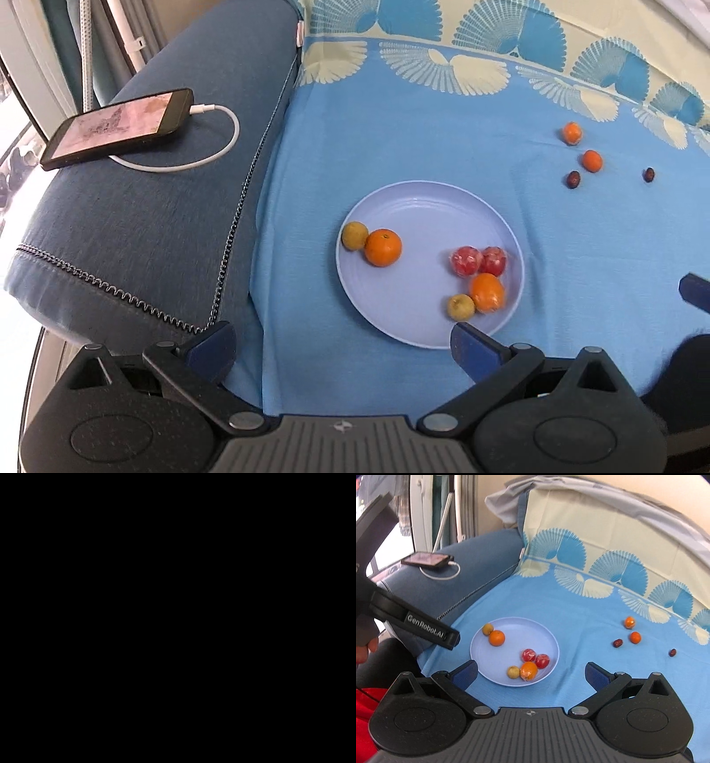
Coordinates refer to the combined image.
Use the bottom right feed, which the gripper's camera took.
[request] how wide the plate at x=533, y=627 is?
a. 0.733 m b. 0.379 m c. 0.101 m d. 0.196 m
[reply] d.
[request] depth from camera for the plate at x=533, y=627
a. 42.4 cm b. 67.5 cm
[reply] a.
